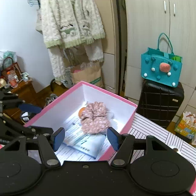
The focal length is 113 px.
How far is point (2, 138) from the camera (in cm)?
11.3
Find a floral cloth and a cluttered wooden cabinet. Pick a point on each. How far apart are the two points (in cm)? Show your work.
Floral cloth: pixel (94, 119), depth ≈ 29.5 cm
Cluttered wooden cabinet: pixel (16, 89), depth ≈ 88.7 cm
Offset across the image ≈ 68.1 cm
Depth offset = 88.7 − 29.5 = 59.2 cm
Straight-line distance = √(offset across the image² + depth offset²) = √(68.1² + 59.2²) = 90.2 cm
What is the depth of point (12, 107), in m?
0.192
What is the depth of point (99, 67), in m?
1.112
